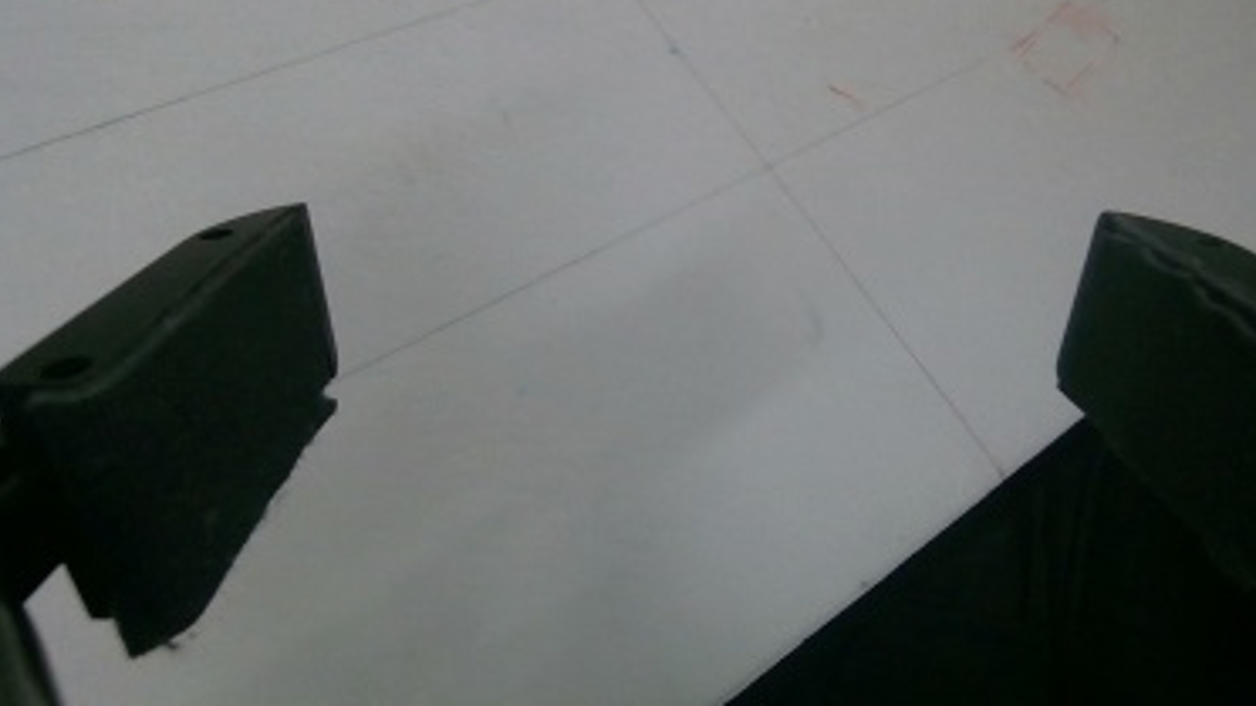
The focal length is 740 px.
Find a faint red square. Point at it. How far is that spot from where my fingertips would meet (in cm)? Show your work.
Where the fingertips would meet: at (684, 269), depth: about 10.8 cm
Faint red square: at (1068, 45), depth: about 26.6 cm
Ahead = object depth - fingertip depth = 26.6 - 10.8 = 15.8 cm
Right of the fingertips: about 14.8 cm
Down from the fingertips: about -8.9 cm
Total distance = sqrt(ahead^2 + right^2 + down^2) = sqrt(15.8^2 + 14.8^2 + (-8.9)^2) = 23.4 cm
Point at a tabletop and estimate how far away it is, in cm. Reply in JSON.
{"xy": [612, 150], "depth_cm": 21.4}
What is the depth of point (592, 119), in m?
0.217
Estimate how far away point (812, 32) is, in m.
0.247
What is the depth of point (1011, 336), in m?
0.211
